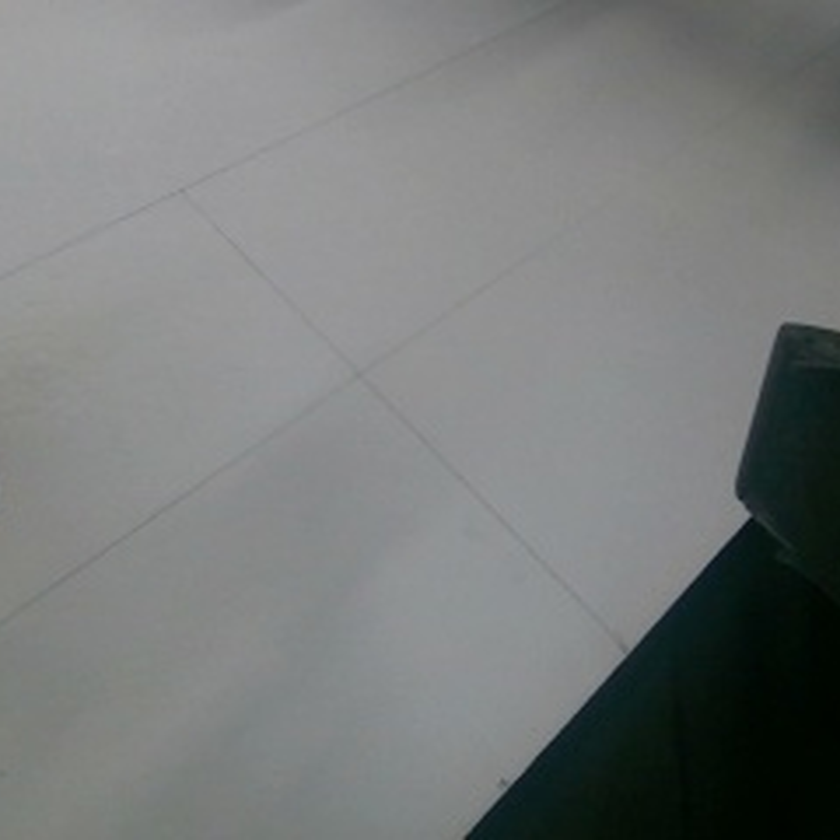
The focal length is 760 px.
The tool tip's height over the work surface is 10.4cm.
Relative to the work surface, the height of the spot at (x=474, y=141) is 0.0cm.
